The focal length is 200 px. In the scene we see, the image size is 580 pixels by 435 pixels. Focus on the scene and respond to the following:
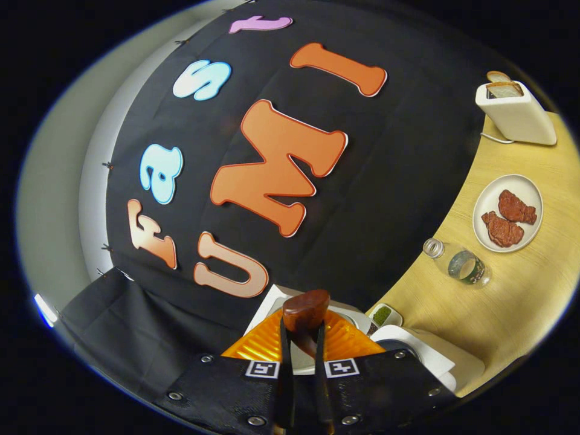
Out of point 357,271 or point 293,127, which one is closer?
point 293,127

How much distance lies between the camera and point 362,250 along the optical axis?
588 mm

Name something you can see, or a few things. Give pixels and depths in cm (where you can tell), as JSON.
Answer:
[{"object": "bottle", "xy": [457, 261], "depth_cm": 22.4}, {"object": "table", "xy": [539, 284]}]

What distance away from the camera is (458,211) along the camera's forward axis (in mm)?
409

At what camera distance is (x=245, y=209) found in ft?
1.93

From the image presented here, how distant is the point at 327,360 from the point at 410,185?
581 mm

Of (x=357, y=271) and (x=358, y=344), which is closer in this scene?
(x=358, y=344)

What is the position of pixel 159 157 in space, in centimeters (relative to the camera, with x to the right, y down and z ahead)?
(-48.2, -25.2, 56.7)

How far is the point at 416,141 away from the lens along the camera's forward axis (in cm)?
44.5

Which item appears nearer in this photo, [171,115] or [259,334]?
[259,334]

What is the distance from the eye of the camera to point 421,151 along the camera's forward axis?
45.4cm

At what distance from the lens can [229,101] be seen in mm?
474

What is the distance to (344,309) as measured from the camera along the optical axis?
11.14 inches

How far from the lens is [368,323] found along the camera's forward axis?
30.0 centimetres

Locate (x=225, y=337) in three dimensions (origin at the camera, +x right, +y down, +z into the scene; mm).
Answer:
(-332, 666, 751)

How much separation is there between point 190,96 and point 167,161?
0.28 m

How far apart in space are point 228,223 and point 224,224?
0.02 m

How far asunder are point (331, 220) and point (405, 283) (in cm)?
34.1
